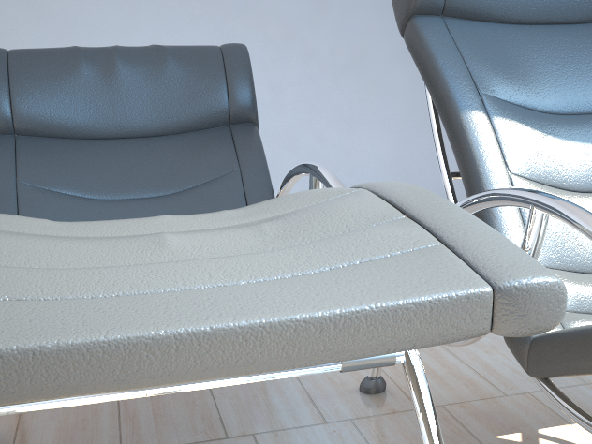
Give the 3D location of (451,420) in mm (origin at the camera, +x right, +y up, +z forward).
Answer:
(389, -498, 2046)

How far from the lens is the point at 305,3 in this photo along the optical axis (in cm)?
420

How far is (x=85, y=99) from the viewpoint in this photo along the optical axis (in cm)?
229

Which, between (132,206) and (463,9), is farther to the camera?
(132,206)

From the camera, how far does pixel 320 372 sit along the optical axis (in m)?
1.27

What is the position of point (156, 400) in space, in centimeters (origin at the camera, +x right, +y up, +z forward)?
(-38, -49, 229)

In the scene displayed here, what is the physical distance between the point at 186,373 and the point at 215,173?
155cm

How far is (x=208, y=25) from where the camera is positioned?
4.11 metres

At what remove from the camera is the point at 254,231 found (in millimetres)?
942

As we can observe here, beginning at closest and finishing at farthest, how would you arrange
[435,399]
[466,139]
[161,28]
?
1. [466,139]
2. [435,399]
3. [161,28]

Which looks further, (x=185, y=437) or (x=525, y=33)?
(x=185, y=437)

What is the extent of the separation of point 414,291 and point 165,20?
3.62m

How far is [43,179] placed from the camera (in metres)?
2.08

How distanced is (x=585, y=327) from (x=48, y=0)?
333 centimetres

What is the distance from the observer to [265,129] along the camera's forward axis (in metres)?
4.26

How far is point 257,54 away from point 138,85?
193cm

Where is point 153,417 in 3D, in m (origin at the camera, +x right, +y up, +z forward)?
(-0.37, -0.51, 2.17)

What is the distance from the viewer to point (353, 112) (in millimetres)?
4344

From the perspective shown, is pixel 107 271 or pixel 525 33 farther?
pixel 525 33

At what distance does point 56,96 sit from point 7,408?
126 centimetres

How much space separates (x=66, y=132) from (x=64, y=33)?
6.21ft

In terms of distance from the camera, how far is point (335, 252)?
80 cm

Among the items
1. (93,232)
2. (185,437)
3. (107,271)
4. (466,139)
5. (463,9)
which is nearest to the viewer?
(107,271)
